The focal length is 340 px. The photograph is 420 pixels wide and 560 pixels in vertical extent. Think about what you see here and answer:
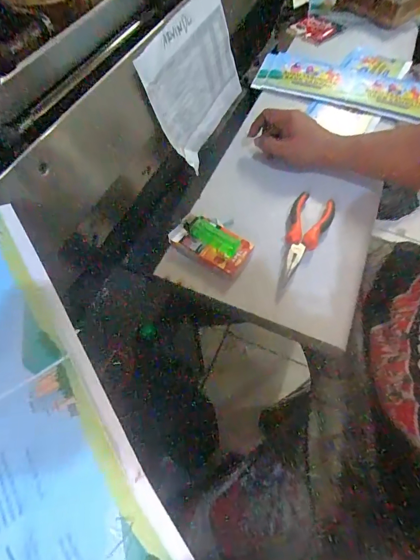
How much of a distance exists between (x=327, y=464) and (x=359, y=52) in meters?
0.757

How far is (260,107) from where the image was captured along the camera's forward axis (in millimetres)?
598

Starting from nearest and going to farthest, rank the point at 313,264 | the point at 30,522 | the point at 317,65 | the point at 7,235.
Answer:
the point at 30,522
the point at 7,235
the point at 313,264
the point at 317,65

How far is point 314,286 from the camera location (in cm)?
42.9

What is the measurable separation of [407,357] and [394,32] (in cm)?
76.9

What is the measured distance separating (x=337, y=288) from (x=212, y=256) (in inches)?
6.40

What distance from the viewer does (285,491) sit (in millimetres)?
436

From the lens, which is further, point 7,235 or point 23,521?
point 7,235

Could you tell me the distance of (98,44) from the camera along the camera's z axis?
437 millimetres

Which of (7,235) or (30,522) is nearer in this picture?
(30,522)

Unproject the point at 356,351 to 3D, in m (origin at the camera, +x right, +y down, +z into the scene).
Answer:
(0.198, 0.096, 0.466)

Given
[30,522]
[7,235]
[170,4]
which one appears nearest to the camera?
[30,522]

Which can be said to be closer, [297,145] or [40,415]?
[40,415]

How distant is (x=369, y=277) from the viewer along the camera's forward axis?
529 mm

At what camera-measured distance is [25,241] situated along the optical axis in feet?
0.913

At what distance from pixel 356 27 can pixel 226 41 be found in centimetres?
33.0

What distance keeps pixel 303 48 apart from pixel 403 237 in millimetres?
832

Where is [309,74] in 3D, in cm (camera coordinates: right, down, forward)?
(19.1, -39.4, 62.3)

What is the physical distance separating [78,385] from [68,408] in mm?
14

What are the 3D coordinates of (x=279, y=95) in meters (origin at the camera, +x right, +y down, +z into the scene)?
(0.128, -0.341, 0.604)

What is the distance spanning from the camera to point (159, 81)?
0.486 m

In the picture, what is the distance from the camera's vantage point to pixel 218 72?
639mm

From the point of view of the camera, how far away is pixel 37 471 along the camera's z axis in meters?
0.208
